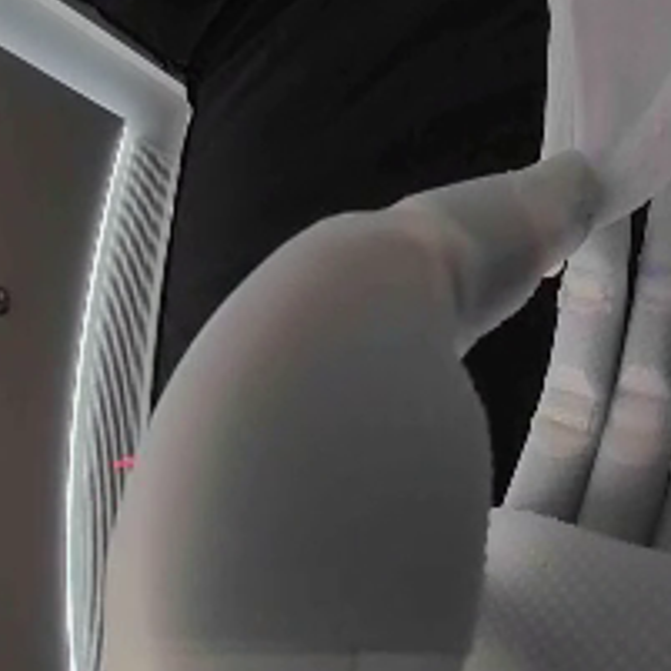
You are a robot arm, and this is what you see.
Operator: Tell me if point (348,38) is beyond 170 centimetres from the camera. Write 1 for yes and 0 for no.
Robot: 0
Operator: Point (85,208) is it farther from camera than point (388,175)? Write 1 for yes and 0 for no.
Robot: 1
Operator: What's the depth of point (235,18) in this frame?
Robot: 131 centimetres
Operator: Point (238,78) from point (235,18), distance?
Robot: 20 centimetres
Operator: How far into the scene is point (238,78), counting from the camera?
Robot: 127 centimetres
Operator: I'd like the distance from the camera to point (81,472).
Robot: 120 centimetres
